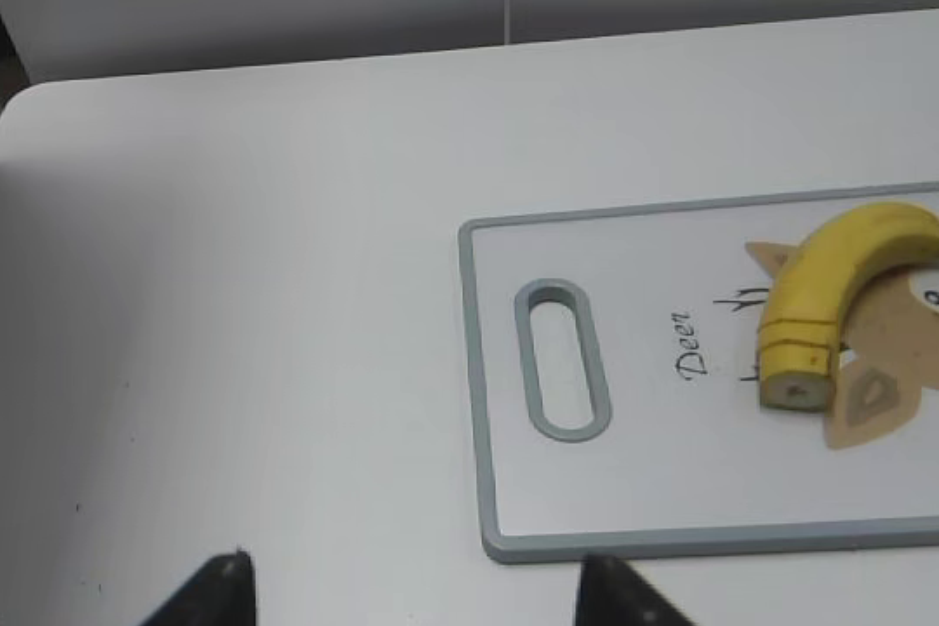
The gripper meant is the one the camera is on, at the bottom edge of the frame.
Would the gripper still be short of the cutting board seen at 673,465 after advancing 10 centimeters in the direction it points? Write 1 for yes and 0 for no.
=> 1
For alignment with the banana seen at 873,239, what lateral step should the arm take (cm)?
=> 23.2 centimeters right
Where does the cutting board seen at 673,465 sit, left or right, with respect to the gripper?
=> right
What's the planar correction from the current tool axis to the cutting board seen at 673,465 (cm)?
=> 12.3 centimeters right, then 9.8 centimeters down
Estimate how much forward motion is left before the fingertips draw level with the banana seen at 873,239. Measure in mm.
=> around 329 millimeters
